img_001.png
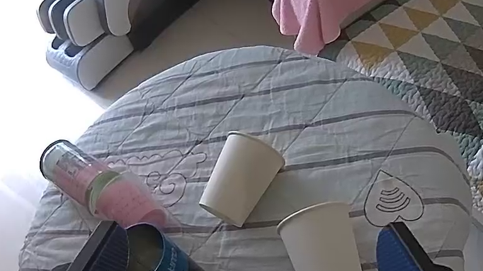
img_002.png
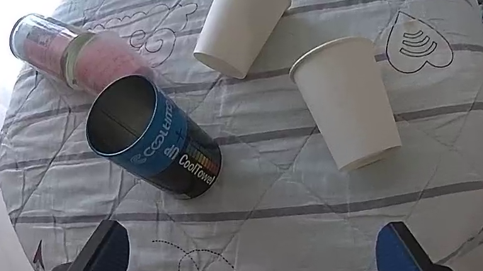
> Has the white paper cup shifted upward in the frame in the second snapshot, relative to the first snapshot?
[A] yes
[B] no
[A]
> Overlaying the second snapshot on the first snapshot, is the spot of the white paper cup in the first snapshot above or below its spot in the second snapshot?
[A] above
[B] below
[B]
